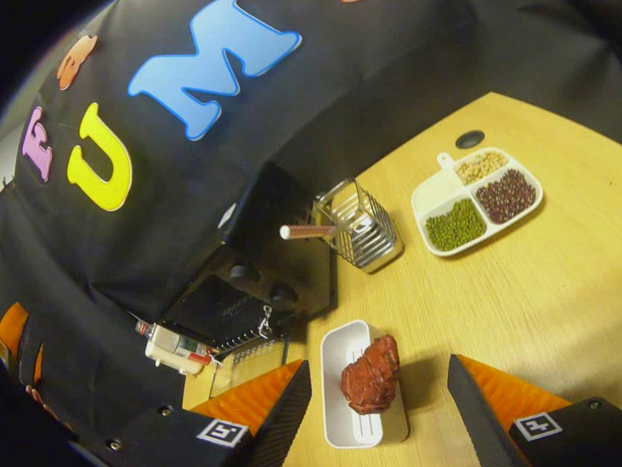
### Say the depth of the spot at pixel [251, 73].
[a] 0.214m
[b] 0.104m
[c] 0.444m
[c] 0.444m

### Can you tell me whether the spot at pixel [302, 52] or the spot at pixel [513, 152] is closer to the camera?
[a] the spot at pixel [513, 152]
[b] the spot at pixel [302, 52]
[a] the spot at pixel [513, 152]

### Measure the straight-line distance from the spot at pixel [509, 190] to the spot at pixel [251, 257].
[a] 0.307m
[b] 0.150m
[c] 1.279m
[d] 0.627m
[a] 0.307m

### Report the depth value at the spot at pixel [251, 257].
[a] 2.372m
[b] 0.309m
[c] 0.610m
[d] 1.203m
[b] 0.309m

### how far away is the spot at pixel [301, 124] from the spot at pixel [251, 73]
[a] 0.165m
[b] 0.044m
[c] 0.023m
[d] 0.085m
[a] 0.165m

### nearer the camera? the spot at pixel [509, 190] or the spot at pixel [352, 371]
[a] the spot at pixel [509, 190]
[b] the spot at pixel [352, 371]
[b] the spot at pixel [352, 371]

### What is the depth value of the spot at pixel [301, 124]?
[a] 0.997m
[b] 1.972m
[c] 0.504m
[c] 0.504m

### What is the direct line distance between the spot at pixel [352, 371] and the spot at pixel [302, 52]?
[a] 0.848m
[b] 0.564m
[b] 0.564m

